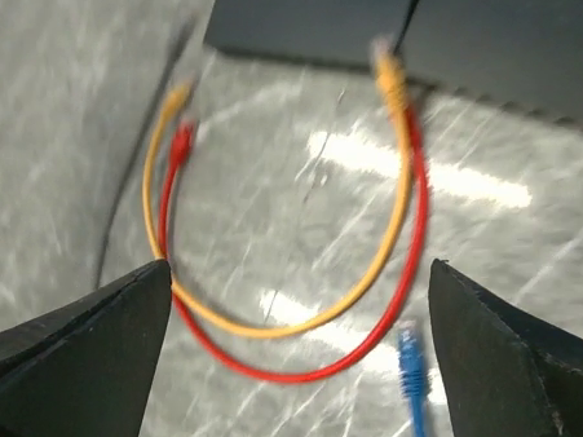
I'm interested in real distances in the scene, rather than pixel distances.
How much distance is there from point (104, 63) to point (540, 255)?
413 mm

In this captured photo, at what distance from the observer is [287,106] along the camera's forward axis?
1.189 feet

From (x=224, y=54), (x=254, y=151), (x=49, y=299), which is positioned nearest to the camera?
(x=254, y=151)

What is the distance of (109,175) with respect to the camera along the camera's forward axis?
0.46m

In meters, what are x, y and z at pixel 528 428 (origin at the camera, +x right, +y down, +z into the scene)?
(0.036, 0.032, 0.075)

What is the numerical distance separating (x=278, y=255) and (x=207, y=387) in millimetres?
111

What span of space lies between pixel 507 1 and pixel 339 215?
0.16m

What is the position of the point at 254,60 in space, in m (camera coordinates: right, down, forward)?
(-0.028, -0.120, 0.385)

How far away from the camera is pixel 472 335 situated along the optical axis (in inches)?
4.04

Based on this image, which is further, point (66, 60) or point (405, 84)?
point (66, 60)

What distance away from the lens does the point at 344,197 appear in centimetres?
32.9

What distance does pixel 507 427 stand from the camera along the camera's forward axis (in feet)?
0.28

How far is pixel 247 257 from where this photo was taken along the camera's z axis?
0.36 m

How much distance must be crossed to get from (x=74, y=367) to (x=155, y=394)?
33.0 centimetres

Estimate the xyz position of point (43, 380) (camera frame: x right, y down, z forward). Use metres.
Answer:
(-0.040, 0.026, 0.083)

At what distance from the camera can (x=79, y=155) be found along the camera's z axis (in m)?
0.49

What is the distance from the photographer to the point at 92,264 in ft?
1.50

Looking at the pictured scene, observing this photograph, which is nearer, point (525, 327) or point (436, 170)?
point (525, 327)

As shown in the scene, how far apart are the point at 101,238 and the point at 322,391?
0.807ft

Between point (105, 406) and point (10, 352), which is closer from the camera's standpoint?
point (10, 352)

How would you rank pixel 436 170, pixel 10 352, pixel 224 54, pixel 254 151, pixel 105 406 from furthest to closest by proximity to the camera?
pixel 224 54
pixel 254 151
pixel 436 170
pixel 105 406
pixel 10 352

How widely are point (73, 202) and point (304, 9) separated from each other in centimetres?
28.6

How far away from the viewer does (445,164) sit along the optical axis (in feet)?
0.97
